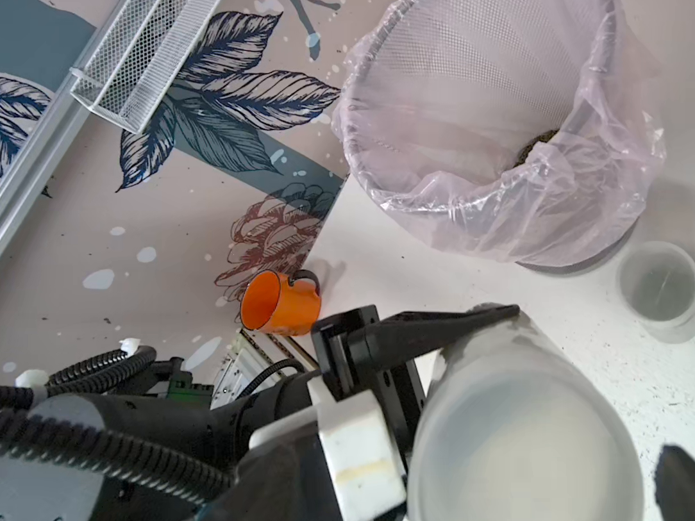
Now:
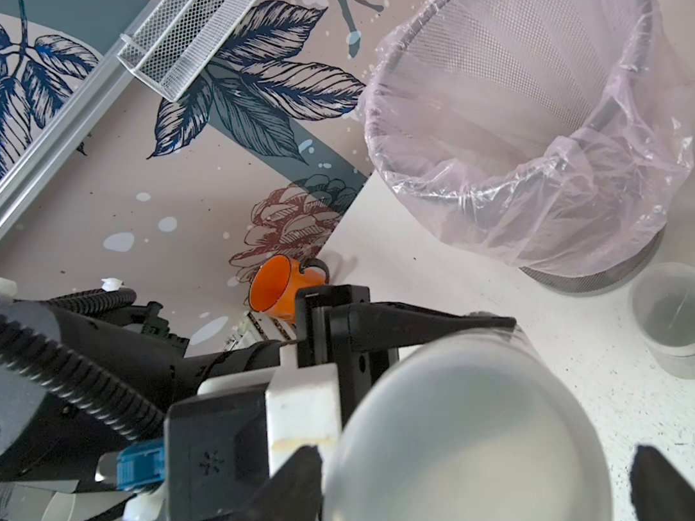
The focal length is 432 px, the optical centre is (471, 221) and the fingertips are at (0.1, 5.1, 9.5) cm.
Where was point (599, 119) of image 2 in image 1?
[575, 122]
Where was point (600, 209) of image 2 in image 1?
[582, 201]
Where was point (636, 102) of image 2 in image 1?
[609, 101]
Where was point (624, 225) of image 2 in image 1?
[605, 212]
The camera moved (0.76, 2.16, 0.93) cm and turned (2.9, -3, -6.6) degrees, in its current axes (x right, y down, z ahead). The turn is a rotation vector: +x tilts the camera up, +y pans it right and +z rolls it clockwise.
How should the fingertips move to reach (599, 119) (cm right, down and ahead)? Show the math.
In image 1: (575, 122)
Lens distortion: small
With the camera's turn undone = (575, 122) rotated by (-2.9, 3, 6.6) degrees = (608, 157)
Disparity in y = 157 - 119 = 38 px
Pixels from centre = 157 - 221 = -64 px
Depth = (focal length × move down - pixels from centre × move ahead) / disparity = (432 × 2.16 - (-64) × 0.93) / 38 = (933.12 - (-59.52)) / 38 = 992.64 / 38 = 26.1 cm
Right of the camera ≈ 7.8 cm
Down from the camera ≈ -5.8 cm
From the fingertips = (right, down, depth) - fingertips = (7.8, -5.8, 26.1) - (0.1, 5.1, 9.5) = (7.7, -10.9, 16.6) cm
If I closed now, would that point be between the fingertips? no
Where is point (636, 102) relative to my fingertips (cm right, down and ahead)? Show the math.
In image 1: (609, 101)
Lens distortion: small
With the camera's turn undone = (609, 101) rotated by (-2.9, 3, 6.6) degrees = (644, 140)
Disparity in y = 140 - 102 = 38 px
Pixels from centre = 140 - 221 = -81 px
Depth = (focal length × move down - pixels from centre × move ahead) / disparity = (432 × 2.16 - (-81) × 0.93) / 38 = (933.12 - (-75.33)) / 38 = 1008.45 / 38 = 26.5 cm
Right of the camera ≈ 10.2 cm
Down from the camera ≈ -6.9 cm
From the fingertips = (right, down, depth) - fingertips = (10.2, -6.9, 26.5) - (0.1, 5.1, 9.5) = (10.1, -12.0, 17.0) cm
If I closed now, would that point be between the fingertips? no
